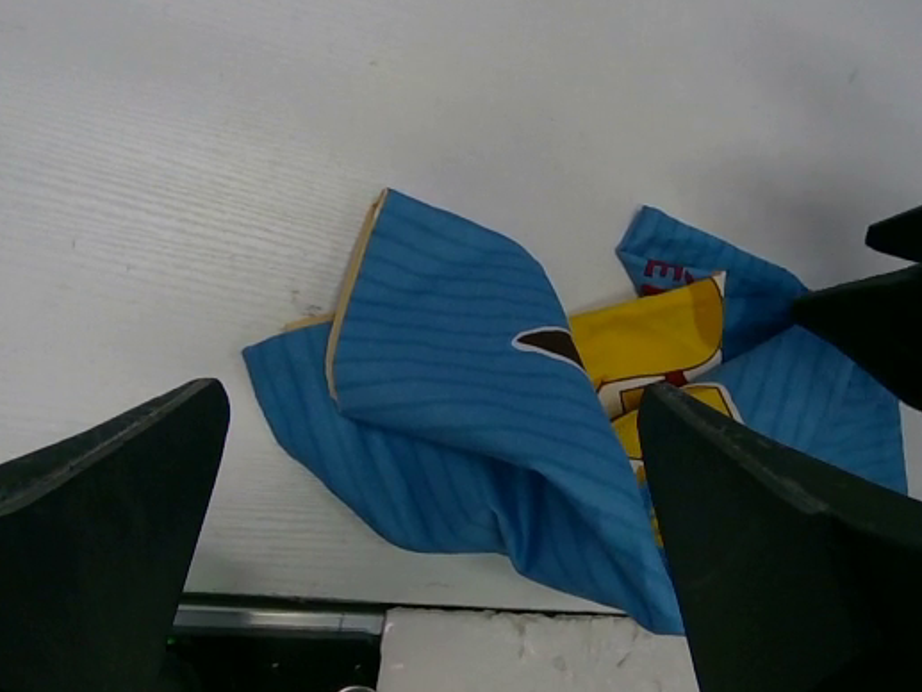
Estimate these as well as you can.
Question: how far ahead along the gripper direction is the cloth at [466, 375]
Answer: 0.088 m

